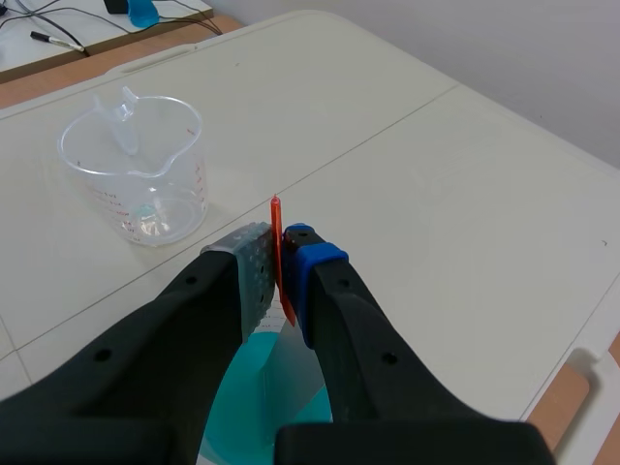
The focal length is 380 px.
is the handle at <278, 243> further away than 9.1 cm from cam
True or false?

True

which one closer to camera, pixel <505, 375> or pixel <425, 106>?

Pixel <505, 375>

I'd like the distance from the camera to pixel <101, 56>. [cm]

83.8 cm

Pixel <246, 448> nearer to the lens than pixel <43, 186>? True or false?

True

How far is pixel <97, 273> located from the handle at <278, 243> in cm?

23.3 cm

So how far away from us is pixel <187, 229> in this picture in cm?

31.2 cm

